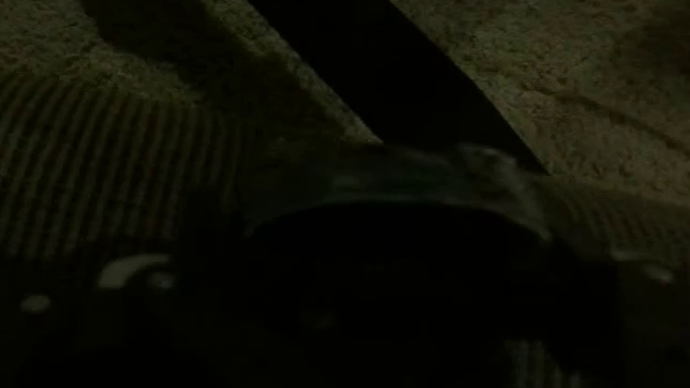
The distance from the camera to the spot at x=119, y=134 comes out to 24.3cm.
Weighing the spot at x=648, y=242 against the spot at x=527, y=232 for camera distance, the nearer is the spot at x=527, y=232.
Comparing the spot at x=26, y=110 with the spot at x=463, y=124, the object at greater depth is the spot at x=463, y=124.
